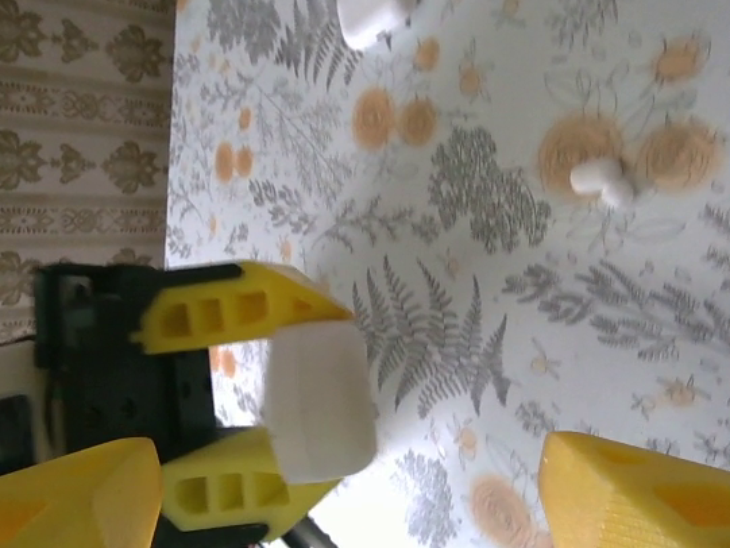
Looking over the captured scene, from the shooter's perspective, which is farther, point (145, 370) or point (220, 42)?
point (220, 42)

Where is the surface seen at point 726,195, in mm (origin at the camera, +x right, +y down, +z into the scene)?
(140, -31, 206)

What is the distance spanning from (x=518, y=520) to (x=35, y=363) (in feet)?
0.809

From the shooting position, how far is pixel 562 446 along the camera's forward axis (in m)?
0.087

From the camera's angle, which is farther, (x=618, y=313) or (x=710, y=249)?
(x=618, y=313)

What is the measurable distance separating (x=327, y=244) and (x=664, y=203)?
0.233 metres

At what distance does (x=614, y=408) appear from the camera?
0.245 meters

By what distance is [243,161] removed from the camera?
19.06 inches

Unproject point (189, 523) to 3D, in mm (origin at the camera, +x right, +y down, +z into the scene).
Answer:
(-52, 73, 154)

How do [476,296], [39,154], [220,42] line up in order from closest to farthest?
[476,296]
[220,42]
[39,154]

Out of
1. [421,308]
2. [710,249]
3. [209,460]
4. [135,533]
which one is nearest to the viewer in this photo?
[135,533]

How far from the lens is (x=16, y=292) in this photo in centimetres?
62.3

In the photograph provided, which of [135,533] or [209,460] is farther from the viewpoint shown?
[209,460]

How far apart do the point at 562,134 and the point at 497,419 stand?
15.3cm

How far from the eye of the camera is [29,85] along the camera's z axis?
57.4 cm

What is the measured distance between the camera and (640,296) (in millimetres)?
233

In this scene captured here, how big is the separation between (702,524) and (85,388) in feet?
0.534

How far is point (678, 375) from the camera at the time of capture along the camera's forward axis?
0.224 metres

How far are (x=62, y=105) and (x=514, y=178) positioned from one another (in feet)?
1.855

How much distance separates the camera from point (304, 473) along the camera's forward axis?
13.5 cm

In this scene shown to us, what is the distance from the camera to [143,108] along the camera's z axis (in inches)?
26.06

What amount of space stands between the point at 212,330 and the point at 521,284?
0.173 m

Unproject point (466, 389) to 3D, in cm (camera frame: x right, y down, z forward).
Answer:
(5.8, 6.6, 30.9)
